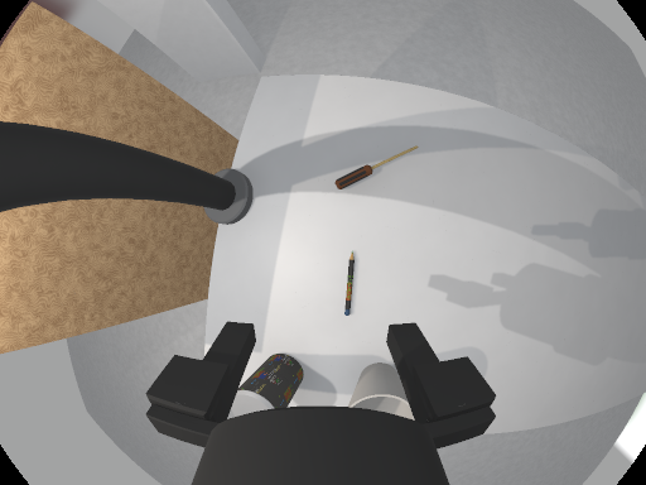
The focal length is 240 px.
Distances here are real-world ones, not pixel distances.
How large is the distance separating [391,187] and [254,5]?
8.761ft

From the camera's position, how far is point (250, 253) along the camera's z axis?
356mm

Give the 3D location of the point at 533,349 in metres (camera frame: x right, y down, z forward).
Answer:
(0.355, 0.180, 0.259)

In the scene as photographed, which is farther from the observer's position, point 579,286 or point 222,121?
point 222,121

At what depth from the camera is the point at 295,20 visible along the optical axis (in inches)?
52.91

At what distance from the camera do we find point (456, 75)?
43.71 inches

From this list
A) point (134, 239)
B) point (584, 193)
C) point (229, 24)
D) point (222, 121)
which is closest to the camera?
point (584, 193)

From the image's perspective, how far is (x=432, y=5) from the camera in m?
1.12

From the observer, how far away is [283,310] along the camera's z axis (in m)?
0.34

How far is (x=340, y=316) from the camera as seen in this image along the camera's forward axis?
0.33 meters

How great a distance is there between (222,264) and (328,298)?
7.19 inches

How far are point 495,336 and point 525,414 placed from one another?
0.757 feet

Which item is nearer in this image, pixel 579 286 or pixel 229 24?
pixel 579 286

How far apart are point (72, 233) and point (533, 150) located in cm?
85.2

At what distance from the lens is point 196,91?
150.3cm

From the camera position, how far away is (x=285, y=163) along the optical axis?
0.35m

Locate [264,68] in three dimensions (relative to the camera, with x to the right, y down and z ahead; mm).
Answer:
(-430, -1272, 1376)
